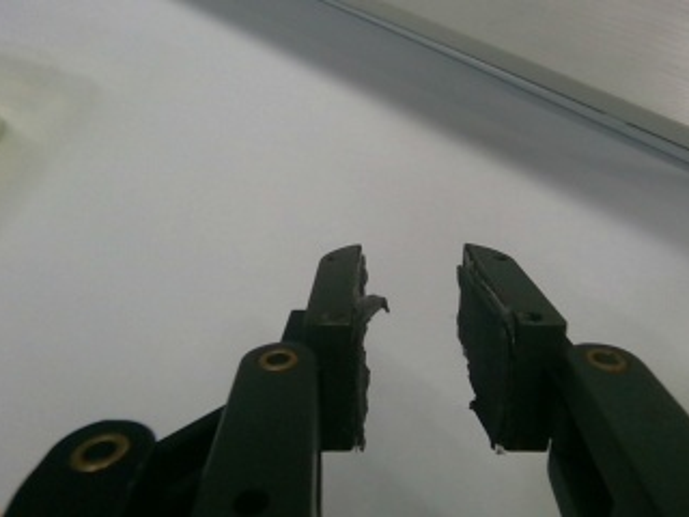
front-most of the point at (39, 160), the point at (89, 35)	The point at (39, 160)
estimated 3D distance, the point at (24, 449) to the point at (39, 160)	5 inches
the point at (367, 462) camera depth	6 inches
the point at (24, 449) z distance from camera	6 inches
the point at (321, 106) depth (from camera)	9 inches
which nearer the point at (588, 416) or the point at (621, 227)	The point at (588, 416)
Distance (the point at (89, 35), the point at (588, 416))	12 inches
